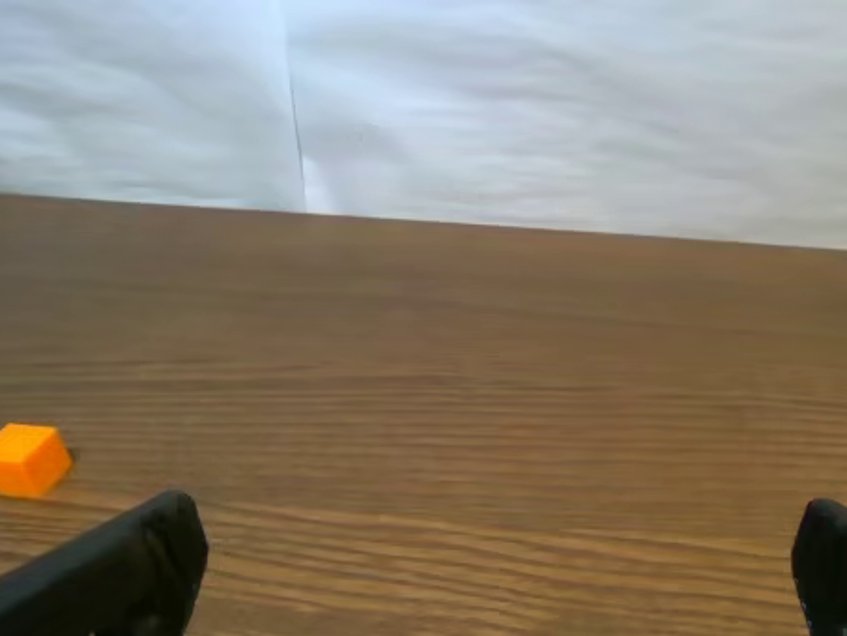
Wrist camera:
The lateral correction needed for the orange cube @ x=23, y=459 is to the left.
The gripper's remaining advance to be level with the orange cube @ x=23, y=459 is 6 inches.
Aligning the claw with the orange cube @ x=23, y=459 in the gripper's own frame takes 9 inches left and 5 inches down.
